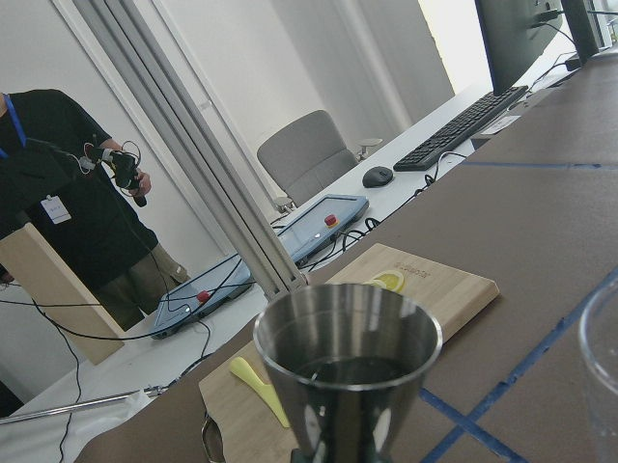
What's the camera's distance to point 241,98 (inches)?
About 97.2 in.

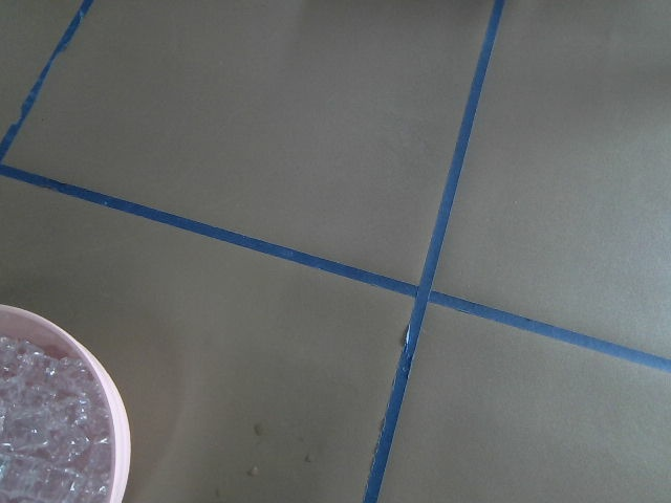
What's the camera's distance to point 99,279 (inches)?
About 16.1 in.

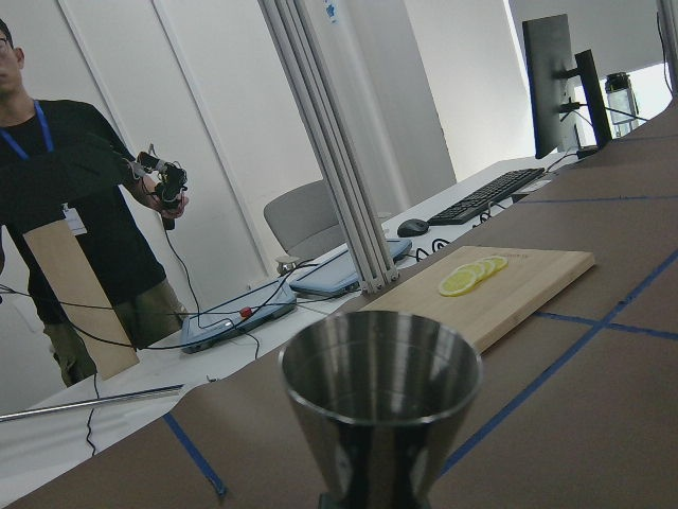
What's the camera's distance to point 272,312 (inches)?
About 45.6 in.

